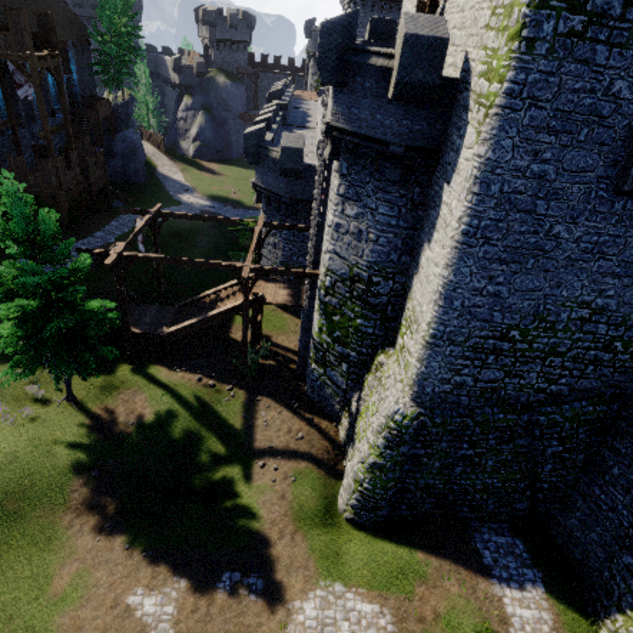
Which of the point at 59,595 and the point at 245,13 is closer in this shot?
the point at 59,595

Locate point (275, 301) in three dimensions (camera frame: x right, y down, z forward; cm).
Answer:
(-220, -73, 2448)

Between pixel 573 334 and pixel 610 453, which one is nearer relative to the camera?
pixel 573 334

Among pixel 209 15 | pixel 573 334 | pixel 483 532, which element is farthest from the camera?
pixel 209 15

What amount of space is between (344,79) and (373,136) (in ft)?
7.33

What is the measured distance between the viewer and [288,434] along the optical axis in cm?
2209

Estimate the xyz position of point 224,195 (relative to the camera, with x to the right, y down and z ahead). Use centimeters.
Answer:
(-1079, -1389, 5394)

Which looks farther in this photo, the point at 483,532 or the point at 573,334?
the point at 483,532

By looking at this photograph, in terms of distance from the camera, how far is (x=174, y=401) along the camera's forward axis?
2263 centimetres

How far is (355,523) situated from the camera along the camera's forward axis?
18.4m

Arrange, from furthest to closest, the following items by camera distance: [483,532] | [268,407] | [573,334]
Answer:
[268,407]
[483,532]
[573,334]

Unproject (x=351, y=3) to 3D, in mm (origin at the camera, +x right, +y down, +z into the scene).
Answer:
(3842, -34634, 53142)

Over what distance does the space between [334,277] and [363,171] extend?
189 inches

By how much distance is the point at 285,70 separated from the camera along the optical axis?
7038 centimetres

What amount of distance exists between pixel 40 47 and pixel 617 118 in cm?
3346

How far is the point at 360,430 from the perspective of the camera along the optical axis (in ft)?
65.8

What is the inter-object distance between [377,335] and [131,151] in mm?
42337

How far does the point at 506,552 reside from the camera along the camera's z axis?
17472 mm

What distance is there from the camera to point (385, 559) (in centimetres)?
1701

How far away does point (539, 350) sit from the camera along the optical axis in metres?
15.6

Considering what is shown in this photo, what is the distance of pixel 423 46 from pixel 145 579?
1989 cm

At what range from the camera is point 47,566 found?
53.3ft

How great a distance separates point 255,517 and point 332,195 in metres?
13.7
